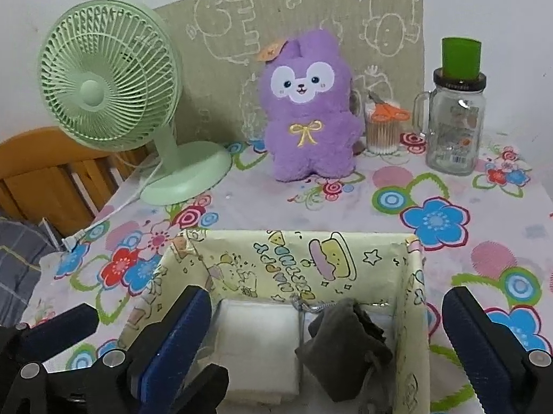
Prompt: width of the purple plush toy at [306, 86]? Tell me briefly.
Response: The purple plush toy at [306, 86] measures 0.119 m across.

